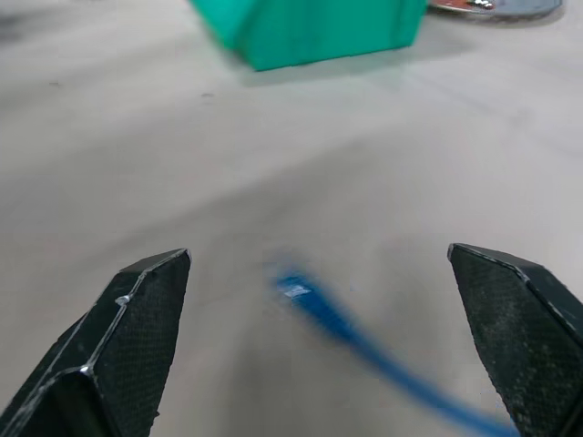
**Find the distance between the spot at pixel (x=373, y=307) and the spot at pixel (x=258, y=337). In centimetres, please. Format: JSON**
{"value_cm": 4.2}

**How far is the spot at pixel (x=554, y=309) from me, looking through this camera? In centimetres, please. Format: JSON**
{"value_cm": 6.3}

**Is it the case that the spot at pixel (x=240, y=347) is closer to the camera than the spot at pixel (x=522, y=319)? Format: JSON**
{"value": false}

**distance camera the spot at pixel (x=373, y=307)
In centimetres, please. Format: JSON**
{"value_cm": 12.6}

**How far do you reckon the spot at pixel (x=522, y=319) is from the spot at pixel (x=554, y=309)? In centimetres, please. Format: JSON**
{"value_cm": 0.8}

